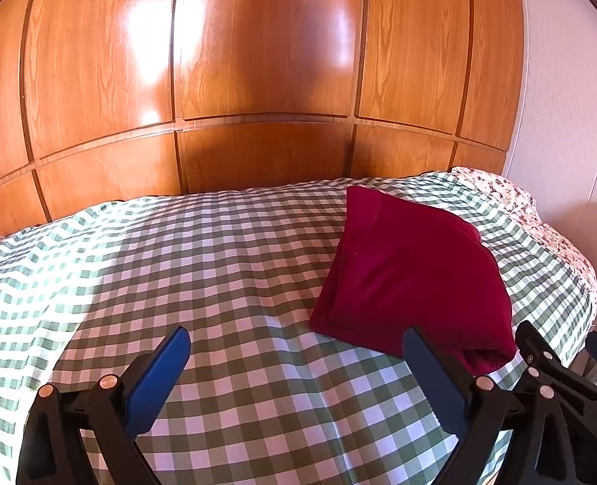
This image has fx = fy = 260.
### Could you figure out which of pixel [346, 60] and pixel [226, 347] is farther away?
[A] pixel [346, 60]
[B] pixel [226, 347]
A

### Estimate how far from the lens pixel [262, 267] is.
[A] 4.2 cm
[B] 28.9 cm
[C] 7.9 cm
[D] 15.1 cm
B

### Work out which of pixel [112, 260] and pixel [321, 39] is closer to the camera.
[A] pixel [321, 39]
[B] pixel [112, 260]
B

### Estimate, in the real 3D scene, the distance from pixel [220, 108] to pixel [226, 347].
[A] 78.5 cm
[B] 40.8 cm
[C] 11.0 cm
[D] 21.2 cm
B

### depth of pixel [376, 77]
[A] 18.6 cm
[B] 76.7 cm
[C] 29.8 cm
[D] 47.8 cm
D

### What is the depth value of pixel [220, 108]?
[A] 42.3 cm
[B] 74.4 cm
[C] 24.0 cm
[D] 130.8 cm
A

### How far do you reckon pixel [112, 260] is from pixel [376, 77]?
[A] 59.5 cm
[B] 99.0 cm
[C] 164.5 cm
A

